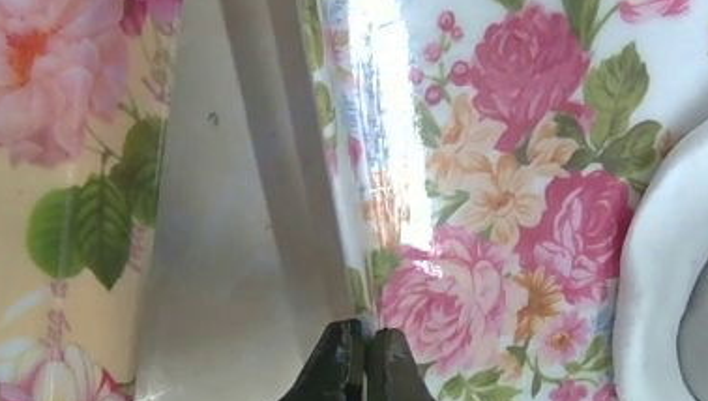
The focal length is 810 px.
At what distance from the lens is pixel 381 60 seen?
14.8 centimetres

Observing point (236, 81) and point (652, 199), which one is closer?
point (236, 81)

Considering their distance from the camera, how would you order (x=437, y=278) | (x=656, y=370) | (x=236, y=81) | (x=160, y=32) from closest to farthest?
(x=160, y=32), (x=236, y=81), (x=437, y=278), (x=656, y=370)

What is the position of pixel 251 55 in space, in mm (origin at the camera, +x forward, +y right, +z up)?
(140, -17, 25)

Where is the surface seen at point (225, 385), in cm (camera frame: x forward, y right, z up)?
(15.6, -2.5, -3.6)

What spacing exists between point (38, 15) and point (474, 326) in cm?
10.3

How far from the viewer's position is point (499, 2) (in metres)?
0.15

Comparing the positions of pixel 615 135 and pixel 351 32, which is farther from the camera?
pixel 615 135

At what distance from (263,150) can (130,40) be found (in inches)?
1.31

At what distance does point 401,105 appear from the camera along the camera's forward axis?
151 mm

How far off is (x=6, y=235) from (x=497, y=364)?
0.10m

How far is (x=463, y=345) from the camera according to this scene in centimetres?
17.2

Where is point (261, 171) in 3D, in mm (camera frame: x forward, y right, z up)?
(147, -17, 5)

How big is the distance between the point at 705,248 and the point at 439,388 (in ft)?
0.23

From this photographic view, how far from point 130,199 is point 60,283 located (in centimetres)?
2.3

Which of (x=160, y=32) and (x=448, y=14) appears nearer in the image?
(x=160, y=32)

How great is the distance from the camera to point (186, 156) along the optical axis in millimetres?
141

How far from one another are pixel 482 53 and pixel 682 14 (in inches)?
1.85

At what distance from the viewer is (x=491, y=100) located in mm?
158

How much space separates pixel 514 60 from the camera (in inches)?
6.18

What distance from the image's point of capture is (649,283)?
0.18 m

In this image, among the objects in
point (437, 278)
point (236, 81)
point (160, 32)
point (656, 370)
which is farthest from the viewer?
point (656, 370)

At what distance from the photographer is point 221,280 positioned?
15.0cm
